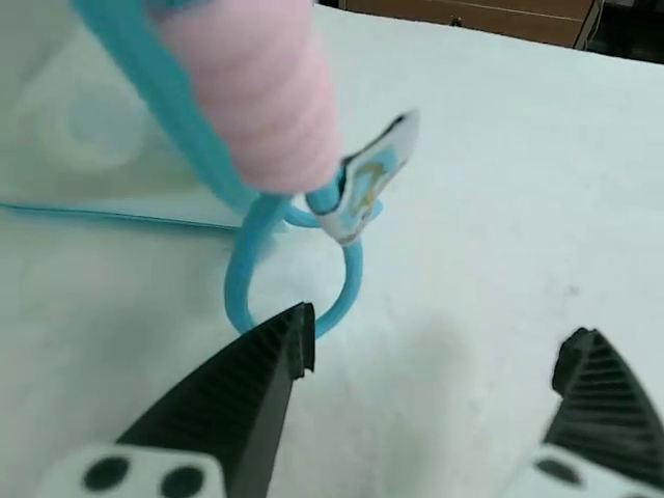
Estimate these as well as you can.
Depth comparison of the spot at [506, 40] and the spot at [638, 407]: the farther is the spot at [506, 40].
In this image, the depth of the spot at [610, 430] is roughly 8.5 centimeters.
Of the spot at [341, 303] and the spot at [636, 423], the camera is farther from the spot at [341, 303].
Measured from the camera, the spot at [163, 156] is 22.9 centimeters away.
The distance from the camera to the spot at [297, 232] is 20.1 centimeters.
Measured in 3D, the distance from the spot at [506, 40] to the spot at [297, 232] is 19.1 centimeters.
